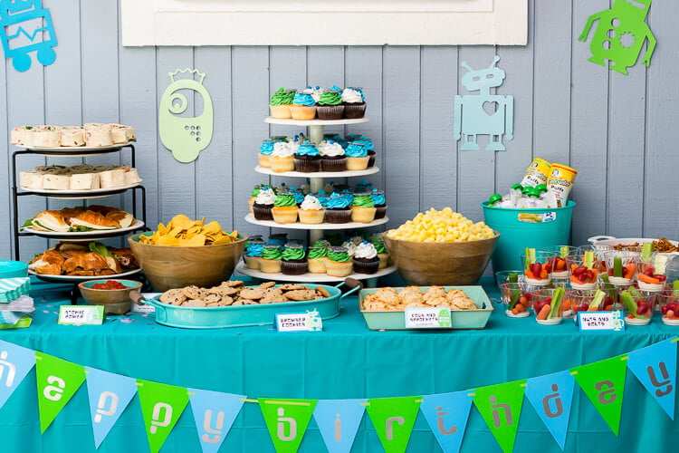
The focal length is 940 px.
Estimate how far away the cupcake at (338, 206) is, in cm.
369.1
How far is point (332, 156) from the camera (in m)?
3.693
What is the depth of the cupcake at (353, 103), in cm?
369.5
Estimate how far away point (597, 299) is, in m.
3.312
